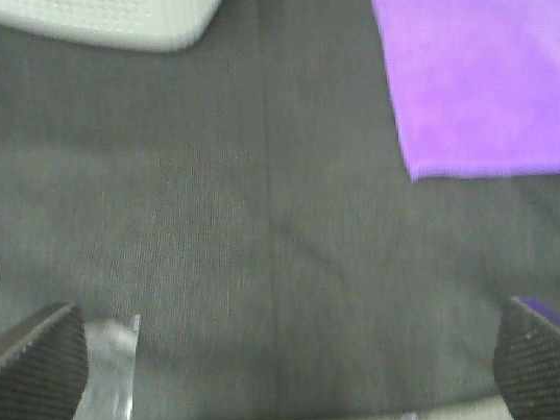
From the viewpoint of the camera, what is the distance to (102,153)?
0.43m

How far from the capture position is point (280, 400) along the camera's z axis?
347 mm

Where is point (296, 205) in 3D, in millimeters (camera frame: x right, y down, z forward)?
(14, -3, 415)

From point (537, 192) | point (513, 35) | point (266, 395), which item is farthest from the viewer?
point (513, 35)

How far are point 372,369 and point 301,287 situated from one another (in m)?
0.08

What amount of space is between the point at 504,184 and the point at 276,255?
202 millimetres

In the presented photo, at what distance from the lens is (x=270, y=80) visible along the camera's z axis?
1.562 ft

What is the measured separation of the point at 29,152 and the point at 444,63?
38.1 centimetres

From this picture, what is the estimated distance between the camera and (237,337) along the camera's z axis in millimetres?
365

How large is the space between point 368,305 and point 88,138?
27.0 cm

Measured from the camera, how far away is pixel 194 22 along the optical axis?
0.47 meters

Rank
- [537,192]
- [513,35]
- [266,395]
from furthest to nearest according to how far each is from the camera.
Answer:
[513,35]
[537,192]
[266,395]

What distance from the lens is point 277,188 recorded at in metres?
0.42

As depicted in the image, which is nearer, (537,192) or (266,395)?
(266,395)

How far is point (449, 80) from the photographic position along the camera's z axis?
0.48 m

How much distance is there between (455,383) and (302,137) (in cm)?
22.8

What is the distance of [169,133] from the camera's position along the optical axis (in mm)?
445

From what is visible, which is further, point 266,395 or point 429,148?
point 429,148

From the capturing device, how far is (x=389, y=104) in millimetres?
467

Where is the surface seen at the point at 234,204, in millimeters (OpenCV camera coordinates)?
(-37, -4, 414)

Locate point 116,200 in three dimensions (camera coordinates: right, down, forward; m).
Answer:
(-0.130, -0.008, 0.413)

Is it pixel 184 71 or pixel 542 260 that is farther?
pixel 184 71

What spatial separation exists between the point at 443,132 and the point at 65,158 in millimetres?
324
